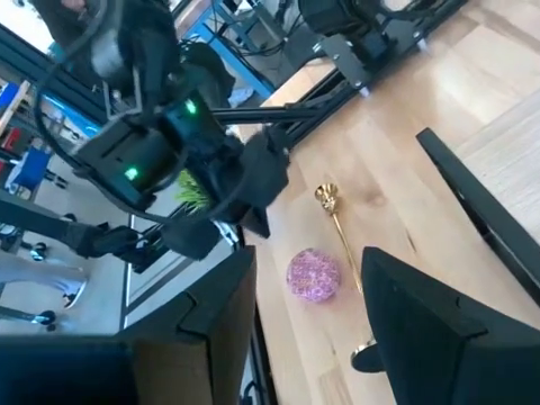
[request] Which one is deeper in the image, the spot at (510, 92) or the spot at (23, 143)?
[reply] spot at (23, 143)
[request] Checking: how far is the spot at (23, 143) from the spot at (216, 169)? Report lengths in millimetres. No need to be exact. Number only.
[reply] 5088
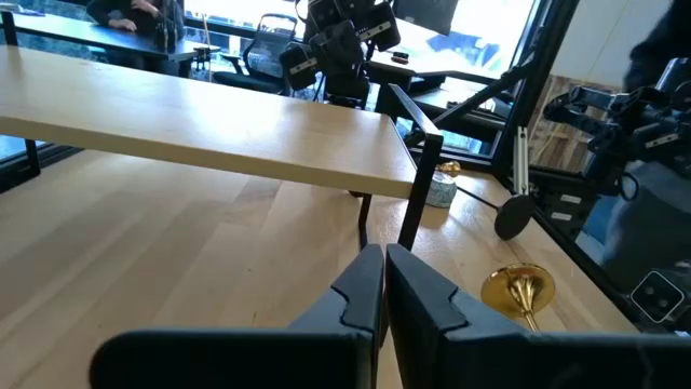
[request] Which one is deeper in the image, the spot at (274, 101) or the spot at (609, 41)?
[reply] spot at (609, 41)
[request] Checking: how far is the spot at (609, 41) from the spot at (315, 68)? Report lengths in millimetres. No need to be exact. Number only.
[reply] 3315
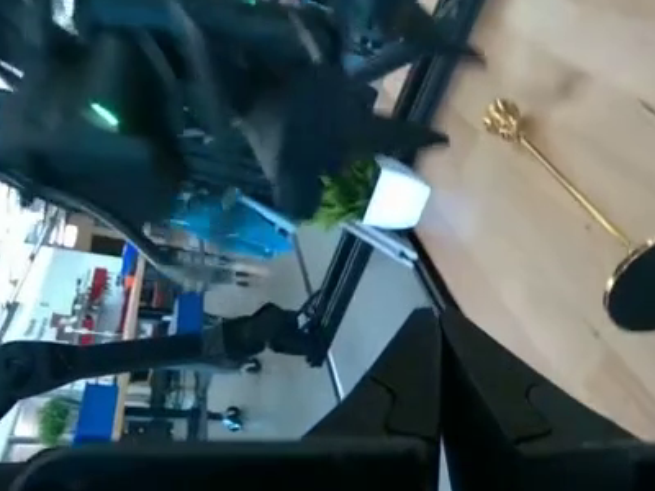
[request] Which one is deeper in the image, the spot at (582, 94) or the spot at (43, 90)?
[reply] spot at (582, 94)
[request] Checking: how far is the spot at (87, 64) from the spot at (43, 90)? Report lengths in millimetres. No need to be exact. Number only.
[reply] 21
